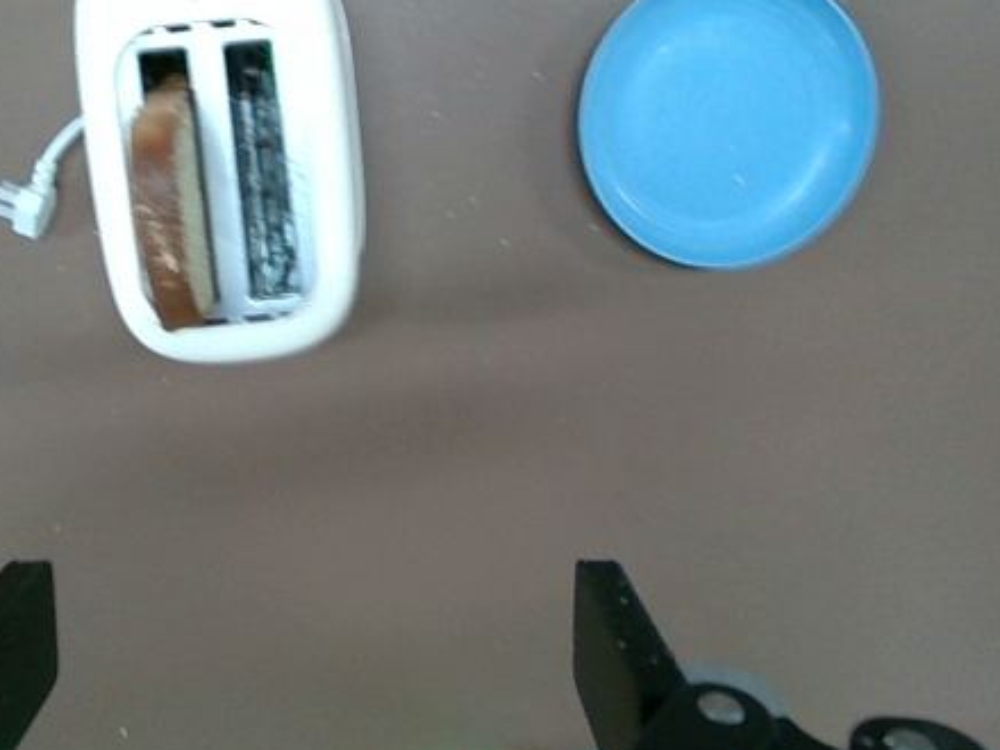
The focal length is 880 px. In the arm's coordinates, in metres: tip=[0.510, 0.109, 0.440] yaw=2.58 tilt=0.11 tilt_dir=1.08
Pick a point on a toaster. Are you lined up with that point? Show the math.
Toaster: pixel (226, 135)
Where the gripper would land: (348, 254)
Error right in the picture ≈ -0.060 m
Error up in the picture ≈ 0.062 m
Picture right, in the arm's axes = (cos(yaw), sin(yaw)) = (cos(2.58), sin(2.58)) = (-0.846, 0.533)
Picture up, in the arm's axes = (-sin(yaw), cos(yaw)) = (-0.533, -0.846)
Move = error right · picture right + error up · picture up = -0.060 · (-0.846, 0.533) + 0.062 · (-0.533, -0.846) = (0.018, -0.084) m
Goal = tip + move = (0.510, 0.109) + (0.018, -0.084) = (0.528, 0.025) m
Length of the move = √(0.018² + (-0.084)²) = 0.086 m
Lined up (within 0.02 m)? 0.086 ≥ 0.02, so no
